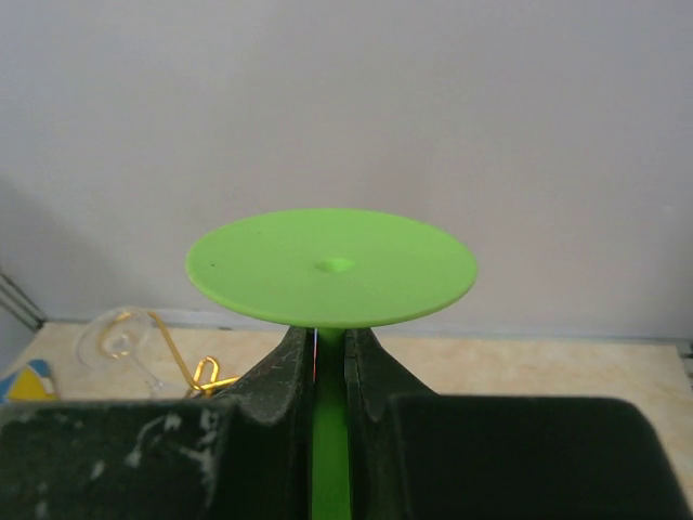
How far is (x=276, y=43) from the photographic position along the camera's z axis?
41.3 cm

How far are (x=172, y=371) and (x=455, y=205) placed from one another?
528mm

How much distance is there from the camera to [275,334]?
2.359 ft

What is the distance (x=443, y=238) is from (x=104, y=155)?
22.66 inches

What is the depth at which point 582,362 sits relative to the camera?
0.573 metres

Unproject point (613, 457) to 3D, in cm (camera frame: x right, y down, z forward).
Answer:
(2.0, 1.5, 3.2)

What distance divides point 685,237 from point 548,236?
145 millimetres

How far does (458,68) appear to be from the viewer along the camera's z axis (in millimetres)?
397

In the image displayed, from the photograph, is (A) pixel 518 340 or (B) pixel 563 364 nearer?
(B) pixel 563 364

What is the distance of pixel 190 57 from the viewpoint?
1.446 ft

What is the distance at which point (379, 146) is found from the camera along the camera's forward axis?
473 mm

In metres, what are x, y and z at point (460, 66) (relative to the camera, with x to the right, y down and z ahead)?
(0.107, -0.184, 0.395)

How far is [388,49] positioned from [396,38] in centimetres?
1.3

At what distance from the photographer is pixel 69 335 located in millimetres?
824

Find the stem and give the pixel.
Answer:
(328, 433)

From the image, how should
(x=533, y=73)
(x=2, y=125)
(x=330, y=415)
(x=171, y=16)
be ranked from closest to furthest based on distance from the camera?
1. (x=330, y=415)
2. (x=533, y=73)
3. (x=171, y=16)
4. (x=2, y=125)

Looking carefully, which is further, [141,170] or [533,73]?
[141,170]

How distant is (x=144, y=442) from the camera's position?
0.032m
